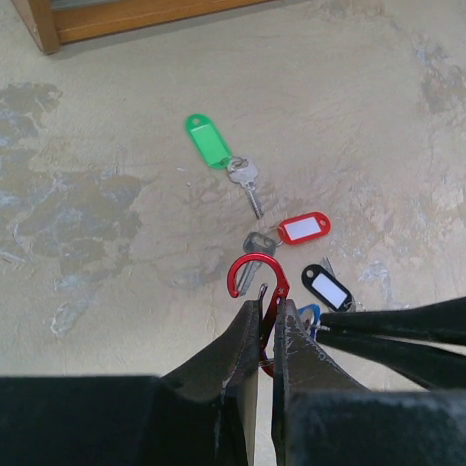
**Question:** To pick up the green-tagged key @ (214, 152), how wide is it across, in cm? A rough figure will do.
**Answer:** around 2 centimeters

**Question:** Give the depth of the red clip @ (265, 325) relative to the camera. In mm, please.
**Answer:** around 116 millimeters

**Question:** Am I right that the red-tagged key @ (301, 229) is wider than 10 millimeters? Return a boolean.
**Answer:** true

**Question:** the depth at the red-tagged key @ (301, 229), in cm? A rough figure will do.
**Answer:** around 31 centimeters

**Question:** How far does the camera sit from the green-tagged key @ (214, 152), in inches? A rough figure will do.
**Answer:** around 12 inches

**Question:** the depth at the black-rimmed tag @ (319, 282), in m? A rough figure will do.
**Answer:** around 0.31 meters

